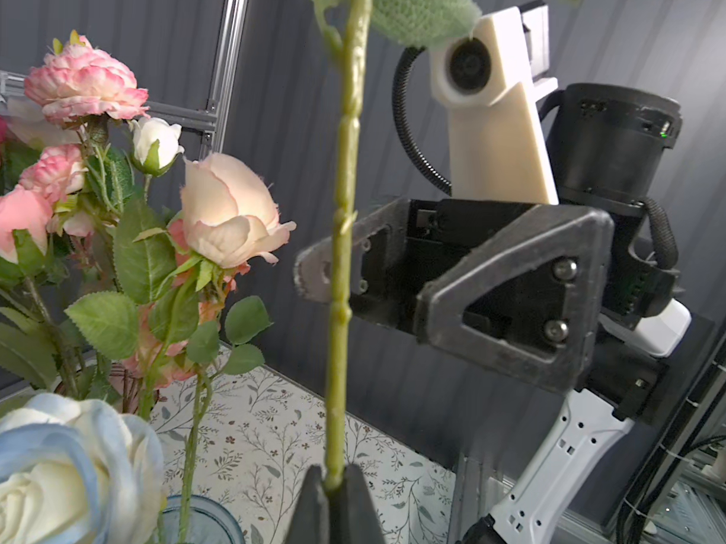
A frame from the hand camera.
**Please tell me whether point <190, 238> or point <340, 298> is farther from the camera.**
Point <190, 238>.

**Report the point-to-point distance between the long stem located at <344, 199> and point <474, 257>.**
Straight line: 0.066 meters.

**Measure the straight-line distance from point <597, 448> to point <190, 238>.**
0.488 meters

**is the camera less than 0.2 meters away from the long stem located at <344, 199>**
Yes

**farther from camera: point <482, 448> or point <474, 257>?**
It's point <482, 448>.

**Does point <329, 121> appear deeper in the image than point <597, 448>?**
Yes

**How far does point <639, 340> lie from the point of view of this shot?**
Somewhere near 0.435 meters.

